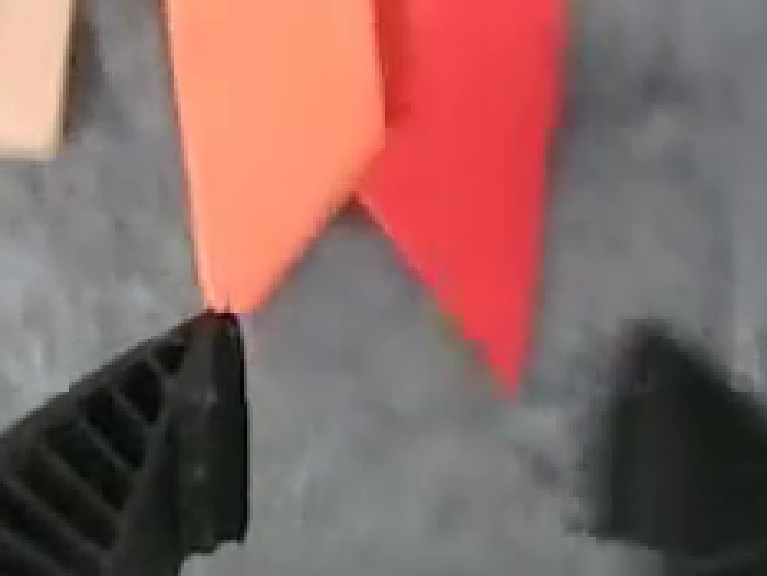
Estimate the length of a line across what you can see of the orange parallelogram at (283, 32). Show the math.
Actual size ≈ 2.7 cm
Edge pixels: (165, 45), (375, 23)
Apparent size = √((375 - 165)² + (45 - 23)²) = 211 px
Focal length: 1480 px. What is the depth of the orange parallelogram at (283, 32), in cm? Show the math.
Depth = focal length · actual size / apparent size = 1480 · 2.7 / 211 = 18.9 cm
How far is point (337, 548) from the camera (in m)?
0.206
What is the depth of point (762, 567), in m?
0.098
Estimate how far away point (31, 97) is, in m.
0.185
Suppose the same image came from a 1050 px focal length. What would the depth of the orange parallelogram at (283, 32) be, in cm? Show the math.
Depth = focal length · actual size / apparent size = 1050 · 2.7 / 211 = 13.4 cm
